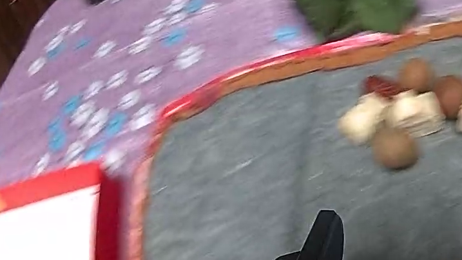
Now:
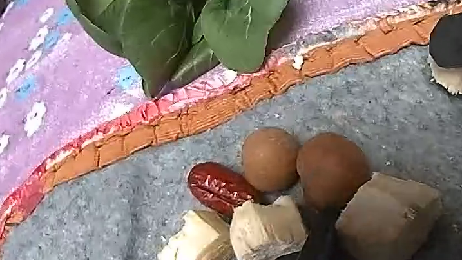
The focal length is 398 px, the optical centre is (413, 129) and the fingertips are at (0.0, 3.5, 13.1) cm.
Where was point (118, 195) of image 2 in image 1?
[295, 95]
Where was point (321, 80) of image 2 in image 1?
[439, 43]
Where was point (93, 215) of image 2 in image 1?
[269, 108]
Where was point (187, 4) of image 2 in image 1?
out of view
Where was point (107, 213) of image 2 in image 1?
[286, 106]
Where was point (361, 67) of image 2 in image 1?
out of view
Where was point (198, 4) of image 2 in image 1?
out of view
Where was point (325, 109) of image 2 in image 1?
[443, 58]
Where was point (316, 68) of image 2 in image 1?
[435, 36]
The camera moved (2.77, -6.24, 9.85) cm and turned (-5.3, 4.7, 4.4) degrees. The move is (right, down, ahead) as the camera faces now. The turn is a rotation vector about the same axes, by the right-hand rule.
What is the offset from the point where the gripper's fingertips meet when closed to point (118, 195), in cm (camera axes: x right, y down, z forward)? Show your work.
Match in image 1: (295, 95)
Lens distortion: too large to triangulate
Depth ≈ 12.9 cm
Right of the camera ≈ -12.2 cm
Down from the camera ≈ 2.7 cm
Offset = (right, down, depth) − fingertips = (-12.2, 2.7, 12.9) − (0.0, 3.5, 13.1) = (-12.2, -0.8, -0.2) cm
If I closed now, would that point be between the fingertips? no
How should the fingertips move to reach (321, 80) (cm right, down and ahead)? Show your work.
Match in image 1: (439, 43)
Lens distortion: small
Without the rotation = (439, 43) rotated by (5.3, -4.7, -4.4) degrees = (398, 3)
Shift in x = 398 − 321 = 77 px
Pixels from centre = 398 − 413 = -15 px
Depth = (focal length × move right − pixels from centre × move ahead) ÷ shift = (398 × 2.77 − (-15) × 9.85) ÷ 77 = (1102.46 − (-147.75)) ÷ 77 = 1250.21 ÷ 77 = 16.2 cm
Right of the camera = (x − centre x) × depth ÷ focal length = (321 − 413) × 16.2 ÷ 398 = -3.7 cm
Down from the camera = (y − centre y) × depth ÷ focal length = (80 − 129) × 16.2 ÷ 398 = -2.0 cm
Offset = (right, down, depth) − fingertips = (-3.7, -2.0, 16.2) − (0.0, 3.5, 13.1) = (-3.7, -5.5, 3.1) cm
If I closed now, would that point be between the fingertips? no
